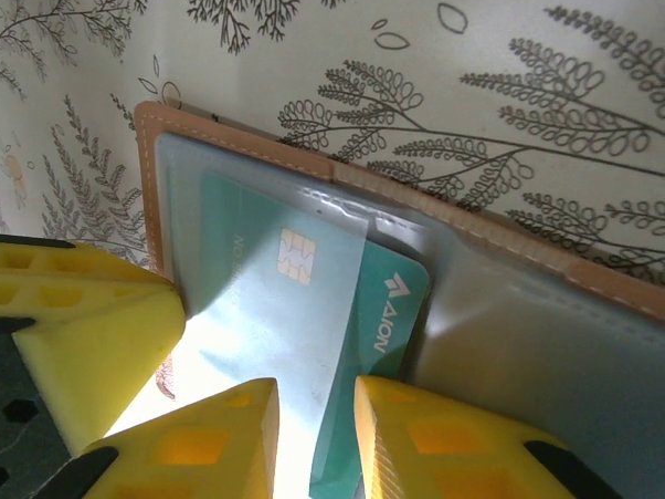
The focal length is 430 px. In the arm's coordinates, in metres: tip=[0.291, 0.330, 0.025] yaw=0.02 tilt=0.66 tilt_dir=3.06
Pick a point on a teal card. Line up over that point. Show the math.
Teal card: at (278, 300)
Spot straight below the gripper: (333, 385)
Offset right in the image ≈ -0.015 m
Offset up in the image ≈ 0.016 m
Image right, in the arm's axes = (cos(yaw), sin(yaw)) = (cos(0.02), sin(0.02)) = (1.000, 0.020)
Image up, in the arm's axes = (-sin(yaw), cos(yaw)) = (-0.020, 1.000)
Move = offset right × image right + offset up × image up = -0.015 × (1.000, 0.020) + 0.016 × (-0.020, 1.000) = (-0.015, 0.016) m
New position = tip + move = (0.291, 0.330) + (-0.015, 0.016) = (0.276, 0.346) m
Length of the move = √((-0.015)² + 0.016²) = 0.022 m
Already lined up (within 0.02 m)? 0.022 ≥ 0.02, so no
